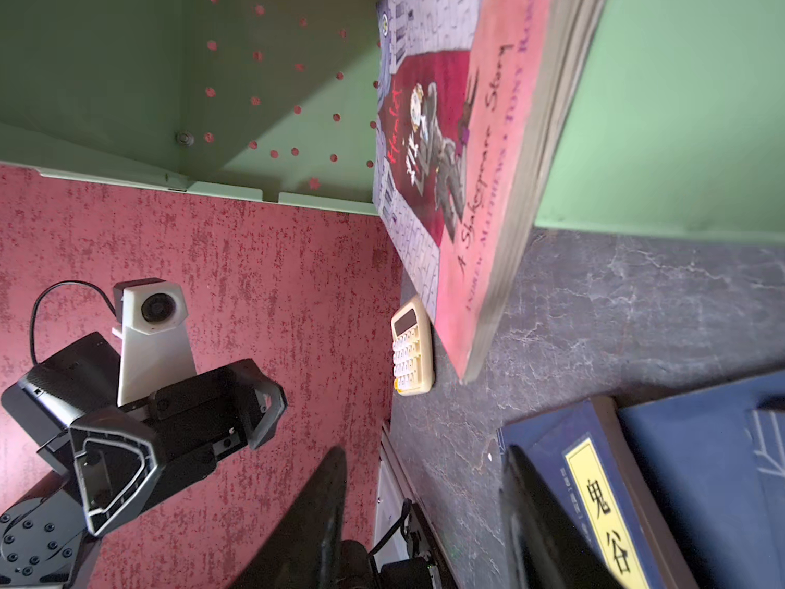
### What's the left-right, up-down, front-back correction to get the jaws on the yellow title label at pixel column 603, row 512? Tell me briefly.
9.6cm right, 10.1cm down and 5.0cm forward in the hand's frame.

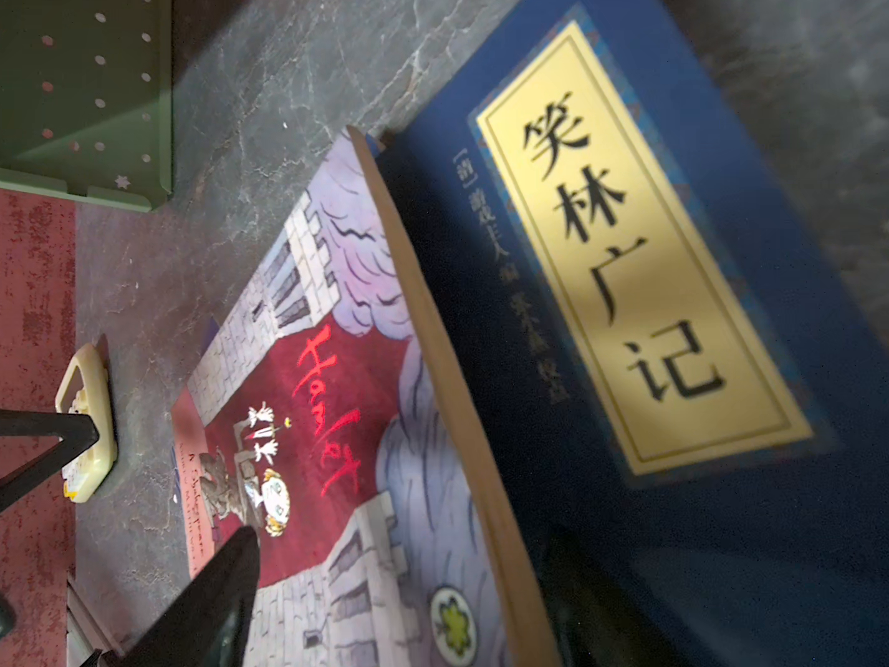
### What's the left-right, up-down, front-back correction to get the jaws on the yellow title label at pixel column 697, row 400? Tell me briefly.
5.9cm right, 3.8cm up and 0.4cm forward in the hand's frame.

